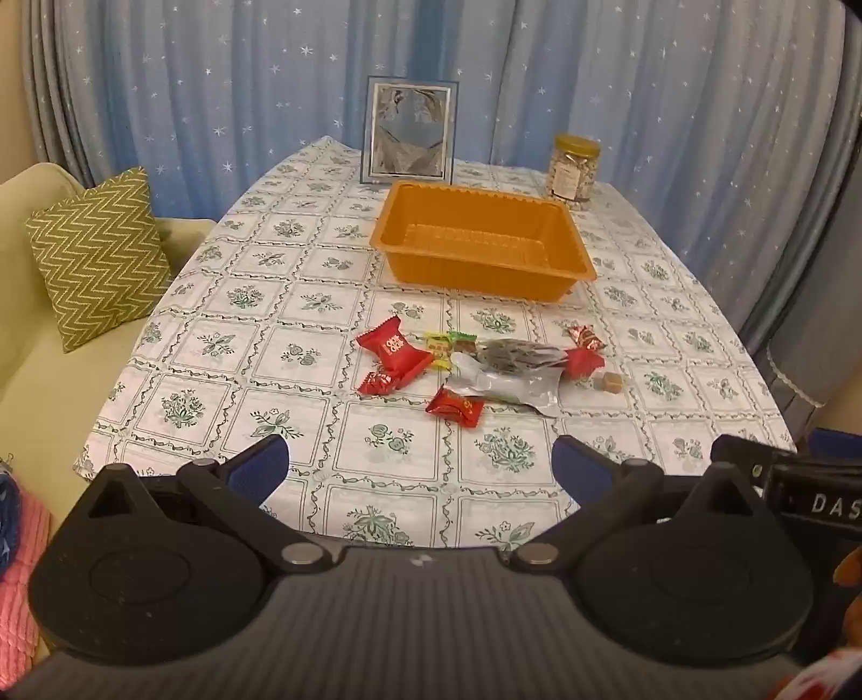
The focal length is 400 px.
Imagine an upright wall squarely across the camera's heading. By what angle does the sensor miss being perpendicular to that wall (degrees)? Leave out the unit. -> 46
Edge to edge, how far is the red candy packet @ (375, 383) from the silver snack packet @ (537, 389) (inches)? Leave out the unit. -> 1.9
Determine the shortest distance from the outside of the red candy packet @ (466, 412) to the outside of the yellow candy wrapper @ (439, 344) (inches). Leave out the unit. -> 1.6
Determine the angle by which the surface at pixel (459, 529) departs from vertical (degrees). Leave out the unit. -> 90
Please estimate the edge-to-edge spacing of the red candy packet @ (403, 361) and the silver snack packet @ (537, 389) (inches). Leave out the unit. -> 0.7
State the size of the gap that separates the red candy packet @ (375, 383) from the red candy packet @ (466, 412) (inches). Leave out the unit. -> 1.4
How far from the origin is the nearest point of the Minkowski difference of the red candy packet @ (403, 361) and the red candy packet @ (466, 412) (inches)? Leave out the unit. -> 1.3
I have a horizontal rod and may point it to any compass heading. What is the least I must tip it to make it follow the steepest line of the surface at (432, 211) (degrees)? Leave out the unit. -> 77
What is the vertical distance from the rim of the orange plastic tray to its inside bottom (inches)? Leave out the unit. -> 2.4
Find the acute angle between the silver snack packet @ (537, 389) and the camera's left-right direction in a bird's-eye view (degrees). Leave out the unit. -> 8
